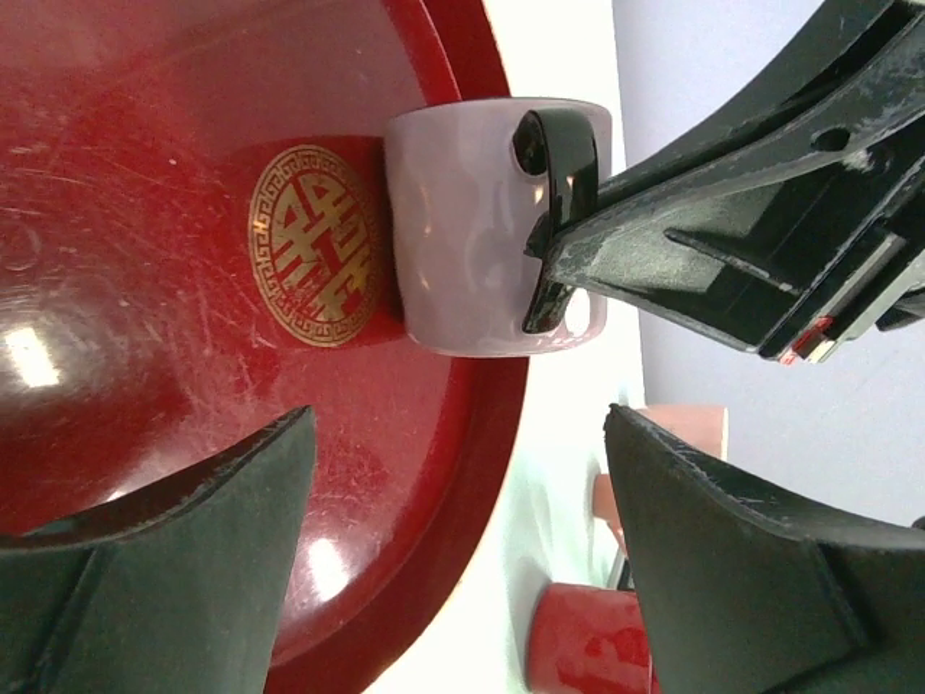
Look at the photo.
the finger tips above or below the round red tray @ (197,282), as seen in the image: Below.
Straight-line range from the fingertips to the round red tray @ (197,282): 8.0 centimeters.
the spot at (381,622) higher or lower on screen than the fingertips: Lower.
